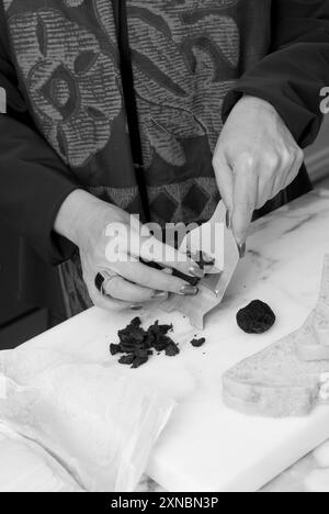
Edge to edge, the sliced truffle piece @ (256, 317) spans 0.04 meters.
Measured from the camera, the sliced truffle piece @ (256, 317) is 1.29 meters away.
